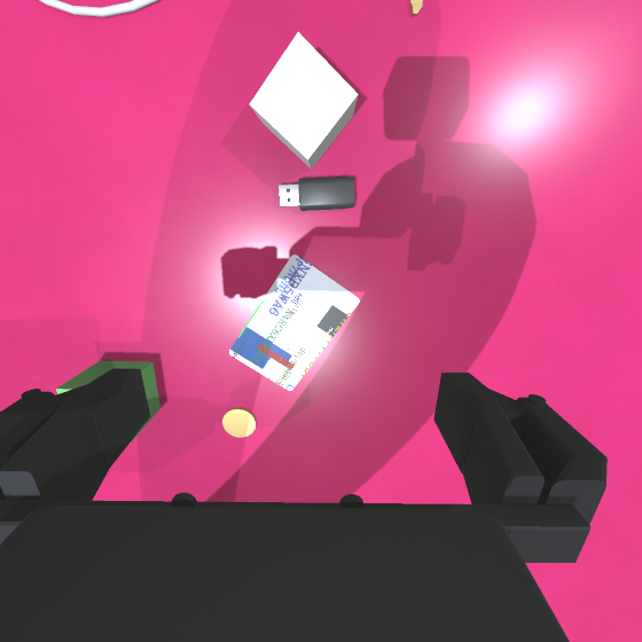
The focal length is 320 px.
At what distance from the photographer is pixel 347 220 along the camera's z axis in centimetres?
19.6

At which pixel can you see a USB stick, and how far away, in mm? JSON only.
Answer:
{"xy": [319, 194], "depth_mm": 183}

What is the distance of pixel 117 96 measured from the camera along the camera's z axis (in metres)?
0.178

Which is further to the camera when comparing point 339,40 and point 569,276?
point 569,276

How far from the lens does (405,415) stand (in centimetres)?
24.0

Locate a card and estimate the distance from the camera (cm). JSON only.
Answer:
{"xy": [294, 323], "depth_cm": 21.8}

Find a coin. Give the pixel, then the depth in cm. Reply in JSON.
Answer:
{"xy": [239, 422], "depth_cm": 24.3}

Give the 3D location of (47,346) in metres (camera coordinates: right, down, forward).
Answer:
(-0.196, 0.019, 0.228)

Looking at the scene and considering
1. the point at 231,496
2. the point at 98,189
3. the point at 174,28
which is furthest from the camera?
the point at 231,496

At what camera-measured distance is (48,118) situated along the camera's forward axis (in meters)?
0.182

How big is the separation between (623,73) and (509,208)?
0.082 m

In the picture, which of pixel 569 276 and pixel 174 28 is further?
pixel 569 276

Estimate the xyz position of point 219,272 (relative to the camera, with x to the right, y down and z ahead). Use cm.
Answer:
(-6.6, -3.2, 20.8)

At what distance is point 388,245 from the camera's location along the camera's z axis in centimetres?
20.1

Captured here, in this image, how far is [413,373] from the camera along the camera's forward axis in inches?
9.01

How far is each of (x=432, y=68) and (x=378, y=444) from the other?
24.5 cm

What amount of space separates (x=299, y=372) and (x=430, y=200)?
142 millimetres

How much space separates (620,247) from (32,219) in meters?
0.368

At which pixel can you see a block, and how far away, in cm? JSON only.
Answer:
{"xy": [305, 101], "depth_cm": 14.6}

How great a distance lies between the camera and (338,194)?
18.3 centimetres

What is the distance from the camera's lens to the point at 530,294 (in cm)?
20.9
